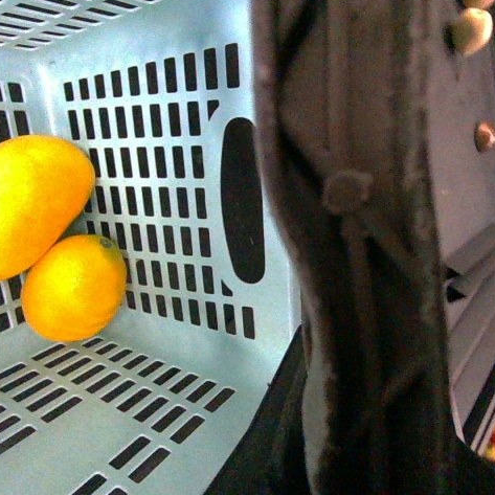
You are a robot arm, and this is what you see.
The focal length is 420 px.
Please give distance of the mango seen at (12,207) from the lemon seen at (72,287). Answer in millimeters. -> The distance is about 64 millimeters.
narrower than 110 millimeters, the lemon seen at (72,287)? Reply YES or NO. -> YES
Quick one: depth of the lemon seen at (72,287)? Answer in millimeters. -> About 282 millimeters from the camera.
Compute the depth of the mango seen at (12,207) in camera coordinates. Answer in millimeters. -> 247 millimeters, roughly.
